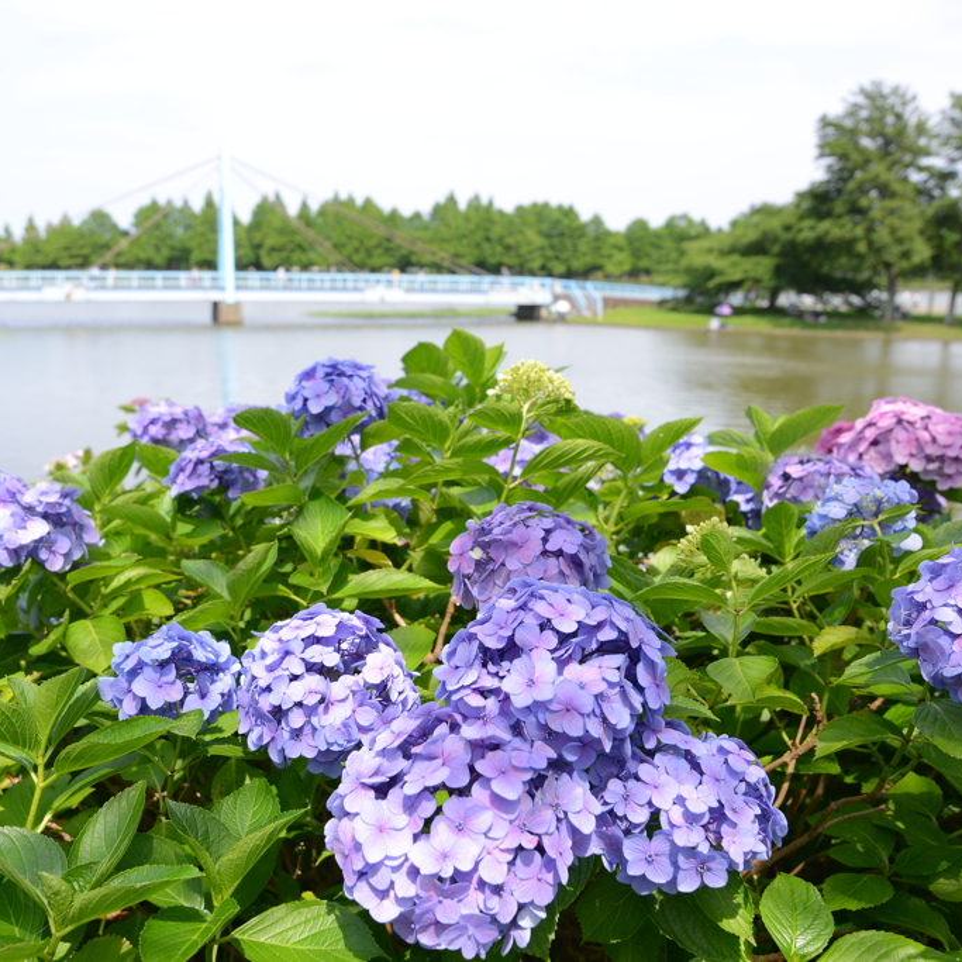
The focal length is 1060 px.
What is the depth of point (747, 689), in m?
0.776
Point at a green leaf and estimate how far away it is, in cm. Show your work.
Position in the image: (124, 892)
Opposite edges: (64, 917), (192, 865)
Apparent span = √((192 − 64)² + (917 − 865)²) = 138 px
Actual span ≈ 9.9 cm
Depth = focal length × actual span / apparent span = 1060 × 9.9 / 138 = 76.0 cm
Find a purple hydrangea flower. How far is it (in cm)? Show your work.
Position in the image: (558, 665)
Opposite edges: (445, 645), (668, 688)
Apparent span = √((668 − 445)² + (688 − 645)²) = 227 px
Actual span ≈ 16.1 cm
Depth = focal length × actual span / apparent span = 1060 × 16.1 / 227 = 75.2 cm
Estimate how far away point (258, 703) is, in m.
0.772
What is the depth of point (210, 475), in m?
0.831
